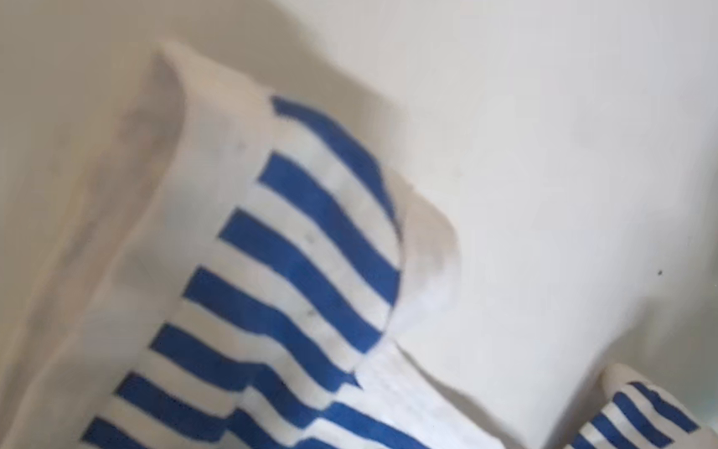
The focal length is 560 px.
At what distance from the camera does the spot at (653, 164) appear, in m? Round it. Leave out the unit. 0.18
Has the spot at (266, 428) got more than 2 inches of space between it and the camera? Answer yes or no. yes
